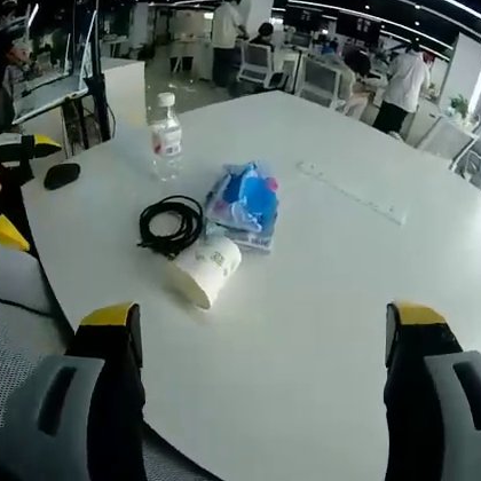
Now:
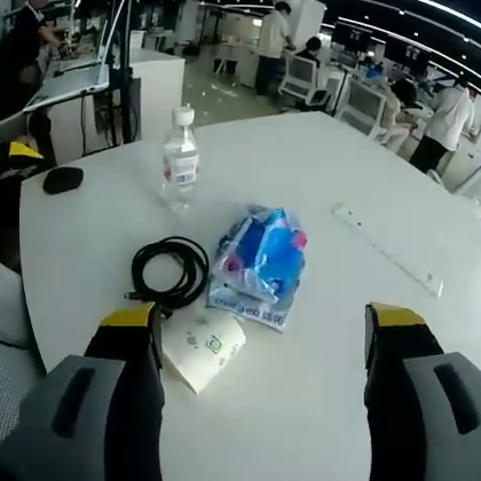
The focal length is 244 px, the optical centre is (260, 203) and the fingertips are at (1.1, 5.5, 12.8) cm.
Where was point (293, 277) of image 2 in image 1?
[271, 212]
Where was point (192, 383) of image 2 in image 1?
[207, 292]
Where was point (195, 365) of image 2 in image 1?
[206, 274]
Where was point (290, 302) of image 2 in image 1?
[272, 231]
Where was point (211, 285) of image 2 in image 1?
[206, 227]
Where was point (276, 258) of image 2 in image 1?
[254, 198]
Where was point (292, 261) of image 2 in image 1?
[268, 200]
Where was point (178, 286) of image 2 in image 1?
[179, 231]
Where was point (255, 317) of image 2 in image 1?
[246, 242]
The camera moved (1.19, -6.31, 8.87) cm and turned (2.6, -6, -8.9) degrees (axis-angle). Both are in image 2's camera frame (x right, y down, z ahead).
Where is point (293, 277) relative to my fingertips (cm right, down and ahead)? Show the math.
Match in image 1: (271, 212)
Lens distortion: too large to triangulate
Depth ~ 32.3 cm
Right of the camera ~ 4.6 cm
Down from the camera ~ 10.3 cm
From the fingertips = (right, down, depth) - fingertips = (4.6, 10.3, 32.3) - (1.1, 5.5, 12.8) = (3.5, 4.8, 19.5) cm
Between the fingers? no
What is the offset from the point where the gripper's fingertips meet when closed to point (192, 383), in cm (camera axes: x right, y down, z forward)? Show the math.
Match in image 1: (207, 292)
Lens distortion: too large to triangulate
Depth ~ 17.5 cm
Right of the camera ~ -6.3 cm
Down from the camera ~ 16.8 cm
From the fingertips = (right, down, depth) - fingertips = (-6.3, 16.8, 17.5) - (1.1, 5.5, 12.8) = (-7.4, 11.3, 4.7) cm
Between the fingers? no
